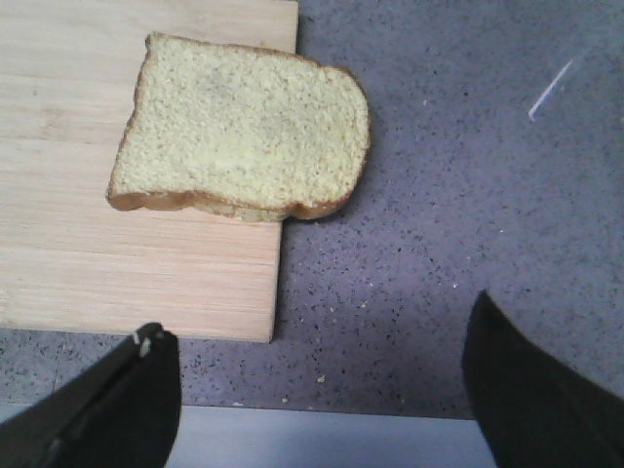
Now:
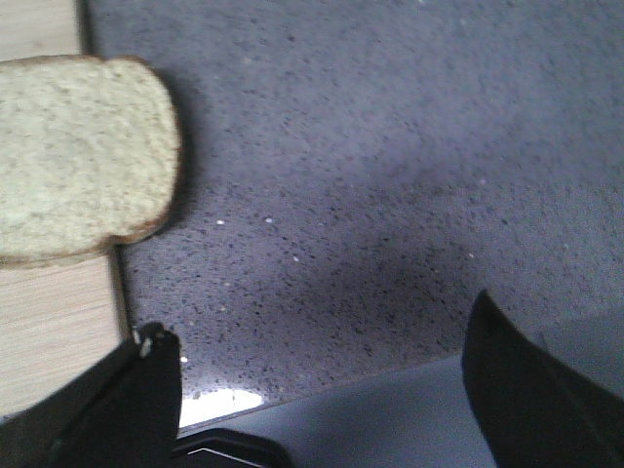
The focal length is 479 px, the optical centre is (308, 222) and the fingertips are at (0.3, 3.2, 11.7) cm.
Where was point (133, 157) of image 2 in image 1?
[329, 146]
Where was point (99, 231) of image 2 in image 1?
[289, 197]
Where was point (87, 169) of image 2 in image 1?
[290, 144]
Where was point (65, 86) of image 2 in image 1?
[286, 76]
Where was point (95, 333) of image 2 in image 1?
[253, 286]
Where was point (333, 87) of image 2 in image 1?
[498, 142]
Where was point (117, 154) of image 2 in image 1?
[317, 140]
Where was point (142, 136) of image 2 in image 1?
[340, 132]
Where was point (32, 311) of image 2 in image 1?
[206, 250]
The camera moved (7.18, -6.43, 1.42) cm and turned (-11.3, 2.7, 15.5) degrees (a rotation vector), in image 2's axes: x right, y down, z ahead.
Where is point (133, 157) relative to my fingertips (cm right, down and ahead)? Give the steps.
Same point in image 1: (329, 146)
Lens distortion: small
With the camera's turn undone = (329, 146) rotated by (11.3, -2.7, -15.5) degrees = (272, 46)
Shift in x = 272 - 133 = 139 px
Pixels from centre = 272 - 308 = -36 px
Depth = (focal length * move right - pixels from centre * move ahead) / shift = (479 * 7.18 - (-36) * 1.42) / 139 = (3439.22 - (-51.12)) / 139 = 3490.34 / 139 = 25.1 cm
Right of the camera = (x - centre x) * depth / focal length = (133 - 308) * 25.1 / 479 = -9.2 cm
Down from the camera = (y - centre y) * depth / focal length = (157 - 222) * 25.1 / 479 = -3.4 cm
From the fingertips = (right, down, depth) - fingertips = (-9.2, -3.4, 25.1) - (0.3, 3.2, 11.7) = (-9.5, -6.6, 13.4) cm
Between the fingers? no
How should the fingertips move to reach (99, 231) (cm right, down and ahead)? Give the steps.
Same point in image 1: (289, 197)
Lens distortion: small
With the camera's turn undone = (289, 197) rotated by (11.3, -2.7, -15.5) degrees = (246, 110)
Shift in x = 246 - 99 = 147 px
Pixels from centre = 246 - 308 = -62 px
Depth = (focal length * move right - pixels from centre * move ahead) / shift = (479 * 7.18 - (-62) * 1.42) / 147 = (3439.22 - (-88.04)) / 147 = 3527.26 / 147 = 24.0 cm
Right of the camera = (x - centre x) * depth / focal length = (99 - 308) * 24.0 / 479 = -10.5 cm
Down from the camera = (y - centre y) * depth / focal length = (231 - 222) * 24.0 / 479 = 0.5 cm
From the fingertips = (right, down, depth) - fingertips = (-10.5, 0.5, 24.0) - (0.3, 3.2, 11.7) = (-10.8, -2.7, 12.3) cm
Between the fingers? no
